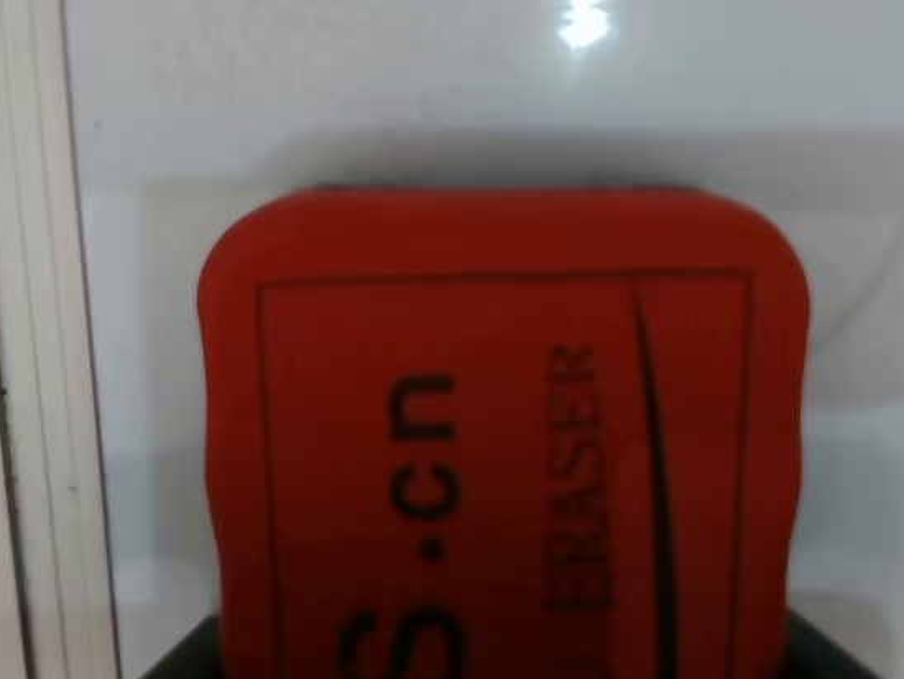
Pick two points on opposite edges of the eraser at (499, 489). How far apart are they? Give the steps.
Real size ≈ 5.2 cm
Opposite edges: (207, 489), (799, 489)
Size in pixels = 799 − 207 = 592 px
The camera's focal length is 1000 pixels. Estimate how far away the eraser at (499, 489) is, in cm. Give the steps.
Distance from the camera = focal length × real size ÷ size in pixels = 1000 × 5.2 ÷ 592 = 8.8 cm
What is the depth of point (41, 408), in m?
0.11
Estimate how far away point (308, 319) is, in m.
0.09
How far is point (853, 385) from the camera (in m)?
0.11
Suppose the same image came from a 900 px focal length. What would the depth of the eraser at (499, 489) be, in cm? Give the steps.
Distance from the camera = focal length × real size ÷ size in pixels = 900 × 5.2 ÷ 592 = 7.9 cm
